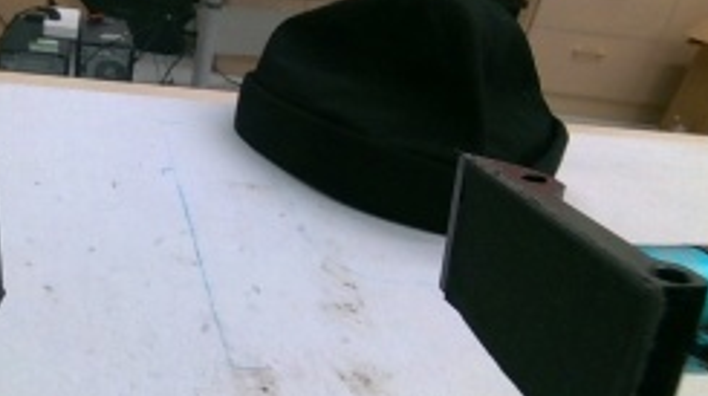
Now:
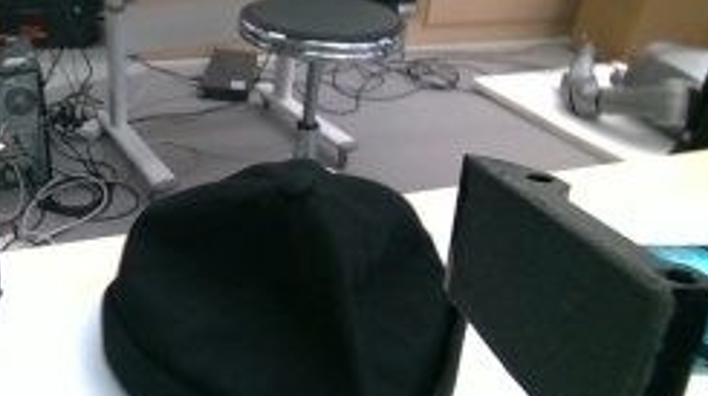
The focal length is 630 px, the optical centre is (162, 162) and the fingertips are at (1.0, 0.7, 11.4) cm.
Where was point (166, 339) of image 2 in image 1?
[303, 93]
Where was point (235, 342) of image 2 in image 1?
[366, 99]
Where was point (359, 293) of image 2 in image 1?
[486, 75]
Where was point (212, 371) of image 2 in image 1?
[345, 109]
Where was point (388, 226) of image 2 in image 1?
[510, 37]
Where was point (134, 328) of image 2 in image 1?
[274, 87]
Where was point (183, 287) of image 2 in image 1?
[319, 67]
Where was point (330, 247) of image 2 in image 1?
[466, 27]
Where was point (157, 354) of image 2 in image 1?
[296, 100]
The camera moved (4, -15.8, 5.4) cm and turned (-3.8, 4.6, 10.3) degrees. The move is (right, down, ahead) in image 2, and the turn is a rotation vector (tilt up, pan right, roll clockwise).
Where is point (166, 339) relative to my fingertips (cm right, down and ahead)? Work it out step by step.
In image 1: (303, 93)
Lens distortion: small
With the camera's turn undone = (303, 93) rotated by (3.8, -4.6, -10.3) degrees = (234, 32)
Parallax in y = 32 - 339 = -307 px
Pixels from centre = 32 - 162 = -130 px
Depth = (focal length * move down - pixels from centre * move ahead) / parallax = (630 * (-15.8) - (-130) * 5.4) / (-307) = (-9954 - (-702)) / (-307) = -9252 / (-307) = 30.1 cm
Right of the camera = (x - centre x) * depth / focal length = (166 - 162) * 30.1 / 630 = 0.2 cm
Down from the camera = (y - centre y) * depth / focal length = (339 - 162) * 30.1 / 630 = 8.5 cm
Offset = (right, down, depth) - fingertips = (0.2, 8.5, 30.1) - (1.0, 0.7, 11.4) = (-0.8, 7.8, 18.7) cm
If I closed now, would that point be between the fingertips? no
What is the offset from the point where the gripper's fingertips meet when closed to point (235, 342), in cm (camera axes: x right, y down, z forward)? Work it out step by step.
In image 1: (366, 99)
Lens distortion: small
With the camera's turn undone = (366, 99) rotated by (3.8, -4.6, -10.3) degrees = (296, 28)
Parallax in y = 28 - 342 = -314 px
Pixels from centre = 28 - 162 = -134 px
Depth = (focal length * move down - pixels from centre * move ahead) / parallax = (630 * (-15.8) - (-134) * 5.4) / (-314) = (-9954 - (-723.6)) / (-314) = -9230.4 / (-314) = 29.4 cm
Right of the camera = (x - centre x) * depth / focal length = (235 - 162) * 29.4 / 630 = 3.4 cm
Down from the camera = (y - centre y) * depth / focal length = (342 - 162) * 29.4 / 630 = 8.4 cm
Offset = (right, down, depth) - fingertips = (3.4, 8.4, 29.4) - (1.0, 0.7, 11.4) = (2.4, 7.7, 18.0) cm
If I closed now, would that point be between the fingertips? no
